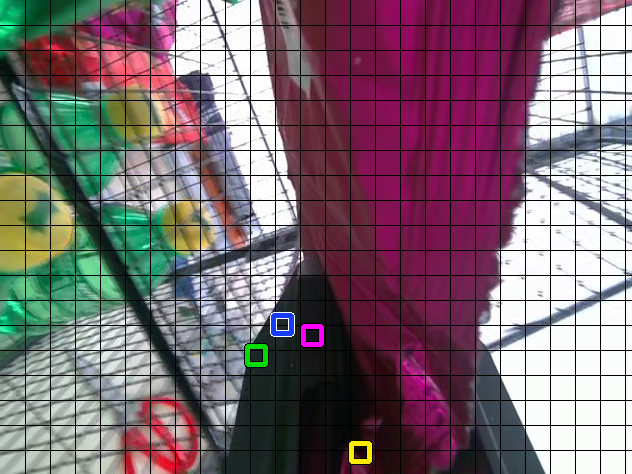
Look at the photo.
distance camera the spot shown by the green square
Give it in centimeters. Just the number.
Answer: 6.8
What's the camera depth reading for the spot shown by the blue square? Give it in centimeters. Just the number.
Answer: 6.8
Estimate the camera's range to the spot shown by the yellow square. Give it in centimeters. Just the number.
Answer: 6.6
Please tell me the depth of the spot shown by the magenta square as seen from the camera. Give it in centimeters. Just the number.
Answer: 6.5
